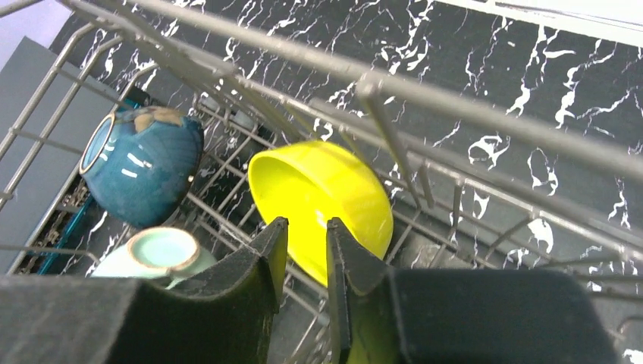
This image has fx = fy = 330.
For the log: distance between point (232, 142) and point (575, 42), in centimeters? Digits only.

35.5

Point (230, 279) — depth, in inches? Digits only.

3.0

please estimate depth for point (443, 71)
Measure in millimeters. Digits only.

324

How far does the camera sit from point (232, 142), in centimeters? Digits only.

38.9

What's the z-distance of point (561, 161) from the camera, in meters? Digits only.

0.270

